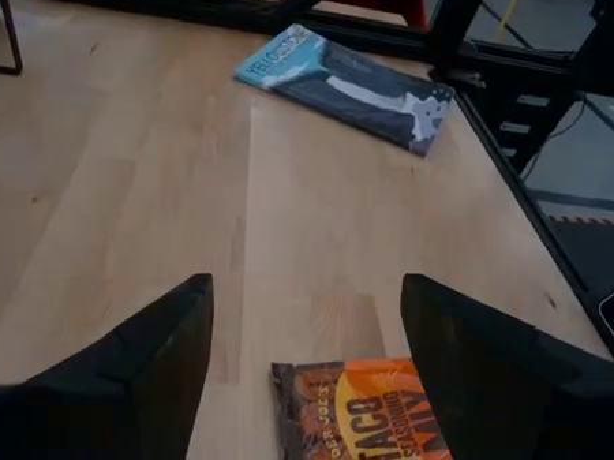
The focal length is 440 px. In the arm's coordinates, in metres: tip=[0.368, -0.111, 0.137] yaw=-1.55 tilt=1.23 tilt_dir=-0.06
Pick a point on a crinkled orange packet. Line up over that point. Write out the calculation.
Crinkled orange packet: at (355, 412)
Where the gripper would land: below the picture
Offset right in the picture: about 0.060 m
Offset up in the picture: about 0.037 m
Picture right, in the arm's axes = (cos(yaw), sin(yaw)) = (cos(-1.55), sin(-1.55)) = (0.021, -1.000)
Picture up, in the arm's axes = (-sin(yaw), cos(yaw)) = (1.000, 0.021)
Move = offset right * picture right + offset up * picture up = 0.060 * (0.021, -1.000) + 0.037 * (1.000, 0.021) = (0.038, -0.059) m
Goal = tip + move = (0.368, -0.111) + (0.038, -0.059) = (0.406, -0.170) m
Distance to move = sqrt(0.038^2 + (-0.059)^2) = 0.070 m
Lined up already (within 0.02 m)? 0.070 >= 0.02, so no
